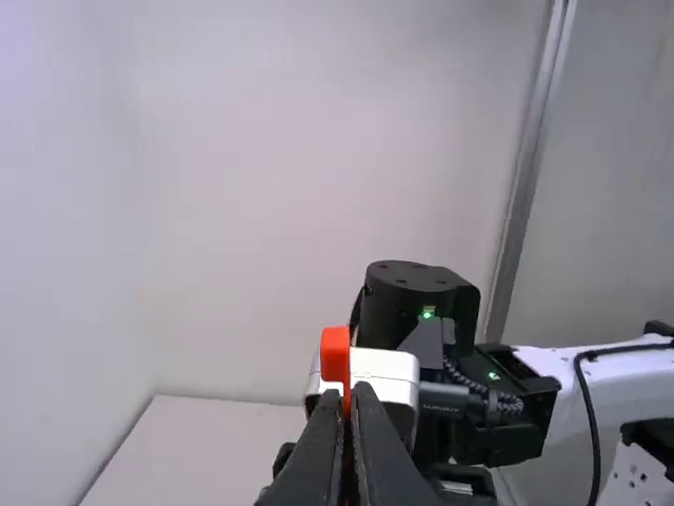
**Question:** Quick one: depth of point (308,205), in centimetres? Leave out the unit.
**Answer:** 88.3

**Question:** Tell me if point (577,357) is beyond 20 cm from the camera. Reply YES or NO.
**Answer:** YES

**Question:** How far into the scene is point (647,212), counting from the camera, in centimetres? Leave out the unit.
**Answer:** 86.9

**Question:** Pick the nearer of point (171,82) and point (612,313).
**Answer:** point (171,82)

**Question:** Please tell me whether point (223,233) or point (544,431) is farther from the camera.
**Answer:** point (223,233)

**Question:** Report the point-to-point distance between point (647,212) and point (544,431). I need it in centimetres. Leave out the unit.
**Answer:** 80.1

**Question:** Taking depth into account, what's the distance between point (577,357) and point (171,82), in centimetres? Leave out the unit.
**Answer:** 83.5

